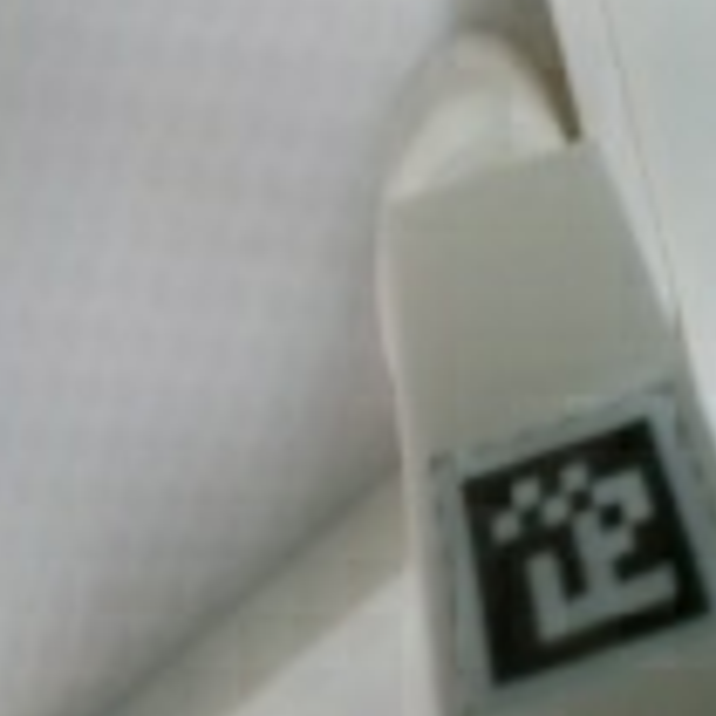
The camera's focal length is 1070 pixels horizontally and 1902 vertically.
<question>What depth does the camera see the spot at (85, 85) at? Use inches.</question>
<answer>The spot at (85, 85) sits about 7.4 in away.</answer>
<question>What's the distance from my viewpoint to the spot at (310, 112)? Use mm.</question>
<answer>Its depth is about 188 mm.</answer>
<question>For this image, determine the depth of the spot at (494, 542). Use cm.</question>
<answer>Roughly 10.7 cm from the viewpoint.</answer>
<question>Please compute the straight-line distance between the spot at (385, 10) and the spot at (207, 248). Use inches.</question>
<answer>Somewhere around 1.5 in.</answer>
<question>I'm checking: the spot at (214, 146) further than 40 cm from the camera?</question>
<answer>no</answer>
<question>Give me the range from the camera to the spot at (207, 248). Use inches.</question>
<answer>It's 7.6 in away.</answer>
